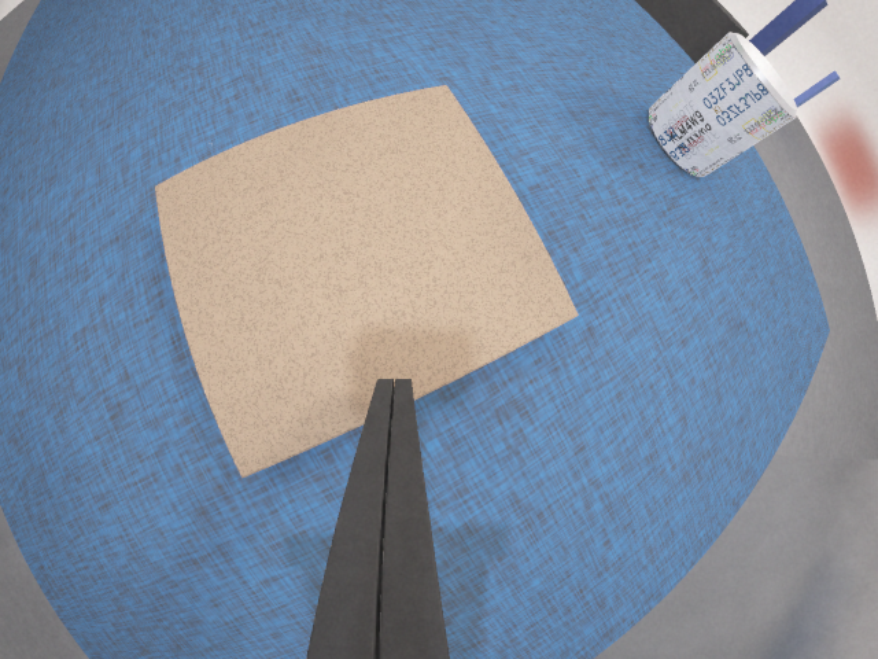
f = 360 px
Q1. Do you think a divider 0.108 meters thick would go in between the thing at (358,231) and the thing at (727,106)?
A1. yep

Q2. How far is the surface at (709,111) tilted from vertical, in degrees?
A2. 0

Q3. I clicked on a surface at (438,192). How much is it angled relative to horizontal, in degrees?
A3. 0

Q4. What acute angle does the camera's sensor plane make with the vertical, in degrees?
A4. 75

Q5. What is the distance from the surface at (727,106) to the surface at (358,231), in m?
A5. 0.247

